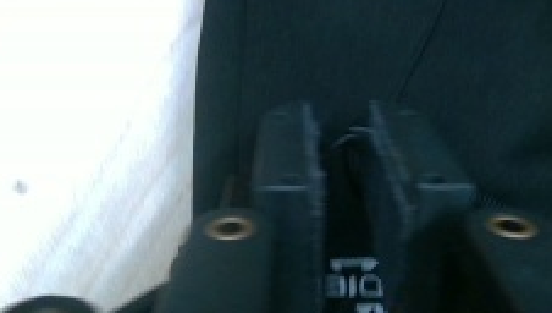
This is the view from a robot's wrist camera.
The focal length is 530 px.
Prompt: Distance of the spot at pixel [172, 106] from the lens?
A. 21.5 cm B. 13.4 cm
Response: B

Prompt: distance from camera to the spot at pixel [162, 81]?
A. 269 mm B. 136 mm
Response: B

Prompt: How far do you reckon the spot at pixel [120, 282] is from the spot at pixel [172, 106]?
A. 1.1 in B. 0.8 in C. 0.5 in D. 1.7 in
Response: D

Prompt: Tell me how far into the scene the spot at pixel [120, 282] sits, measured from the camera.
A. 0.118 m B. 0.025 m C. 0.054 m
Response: A

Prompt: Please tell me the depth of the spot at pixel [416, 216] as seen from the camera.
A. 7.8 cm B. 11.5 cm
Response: A

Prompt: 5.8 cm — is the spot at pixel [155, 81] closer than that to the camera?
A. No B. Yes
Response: A

